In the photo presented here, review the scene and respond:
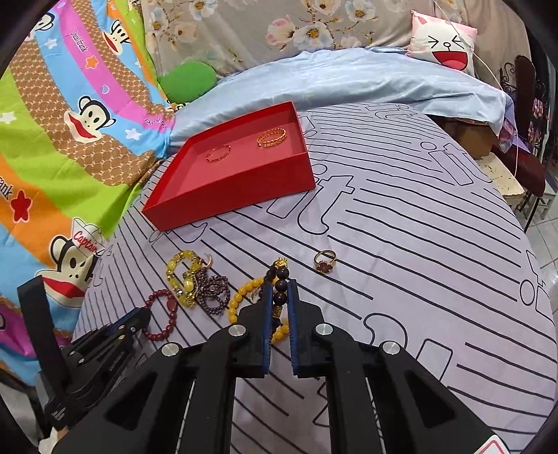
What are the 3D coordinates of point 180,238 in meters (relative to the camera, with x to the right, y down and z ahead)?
(-0.136, 0.005, 0.273)

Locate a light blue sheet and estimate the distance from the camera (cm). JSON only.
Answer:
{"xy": [348, 80], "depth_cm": 45.4}

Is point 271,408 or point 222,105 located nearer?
point 271,408

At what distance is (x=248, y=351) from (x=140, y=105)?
0.93 m

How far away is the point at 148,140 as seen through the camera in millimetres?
560

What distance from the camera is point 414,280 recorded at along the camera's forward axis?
0.15 m

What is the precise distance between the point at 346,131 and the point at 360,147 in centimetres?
6.1

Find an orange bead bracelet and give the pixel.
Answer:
(241, 297)

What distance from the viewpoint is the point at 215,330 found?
179mm

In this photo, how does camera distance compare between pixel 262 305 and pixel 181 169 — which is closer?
pixel 262 305

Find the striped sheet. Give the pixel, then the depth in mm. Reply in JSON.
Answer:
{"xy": [418, 262], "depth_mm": 158}

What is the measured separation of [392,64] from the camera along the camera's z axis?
1.772 feet

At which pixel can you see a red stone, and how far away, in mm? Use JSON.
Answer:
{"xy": [324, 265], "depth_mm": 178}

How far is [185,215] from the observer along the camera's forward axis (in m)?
0.27

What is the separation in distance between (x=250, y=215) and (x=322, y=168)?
114 millimetres

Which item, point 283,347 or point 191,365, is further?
point 283,347

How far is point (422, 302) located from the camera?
137 mm

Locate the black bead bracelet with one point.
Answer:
(281, 285)

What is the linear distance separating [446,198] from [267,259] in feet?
0.68

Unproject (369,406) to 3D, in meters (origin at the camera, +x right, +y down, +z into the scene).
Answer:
(0.023, 0.045, 0.040)

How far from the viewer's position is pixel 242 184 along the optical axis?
0.24 m

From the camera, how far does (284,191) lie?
0.25 meters
